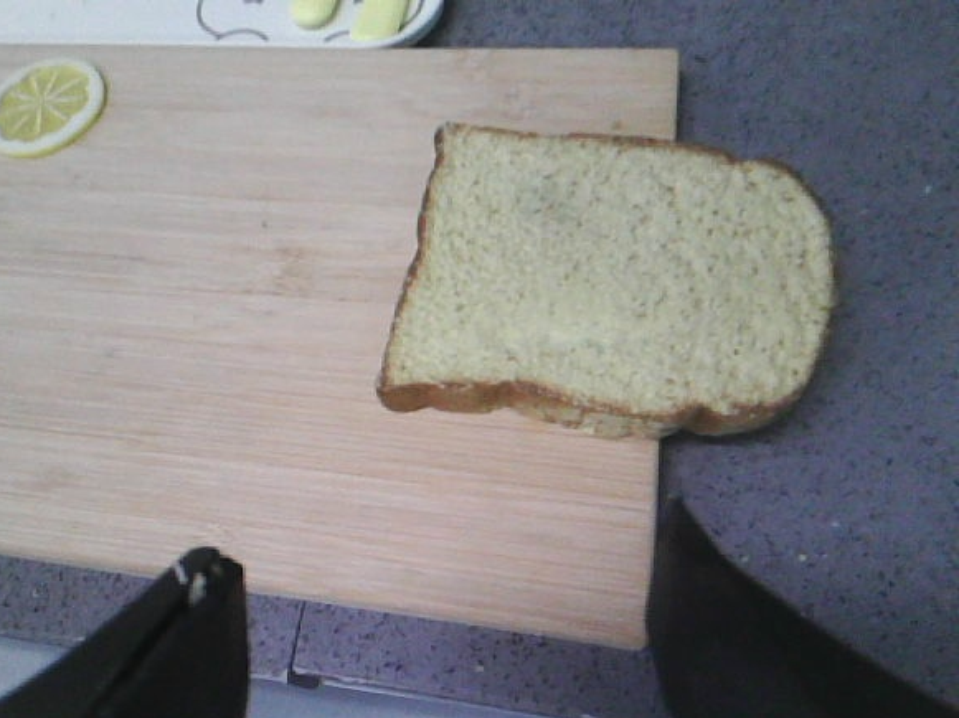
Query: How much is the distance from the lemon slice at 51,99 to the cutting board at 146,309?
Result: 12.6 centimetres.
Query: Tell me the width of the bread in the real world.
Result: 13.7 centimetres.
